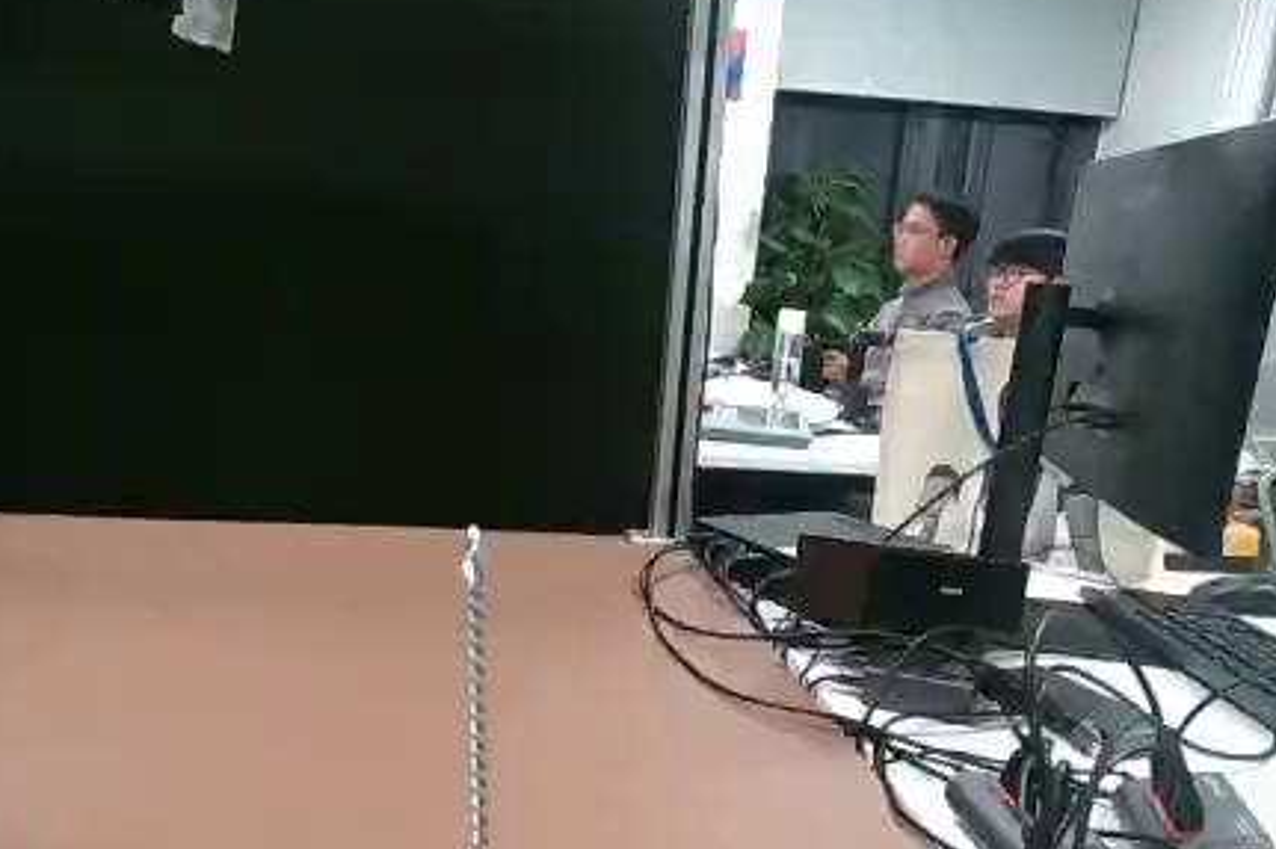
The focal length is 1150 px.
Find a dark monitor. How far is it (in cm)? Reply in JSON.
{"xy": [1182, 229], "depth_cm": 93.5}
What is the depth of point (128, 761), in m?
0.698
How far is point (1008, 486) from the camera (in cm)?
111.7
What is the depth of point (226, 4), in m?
0.602
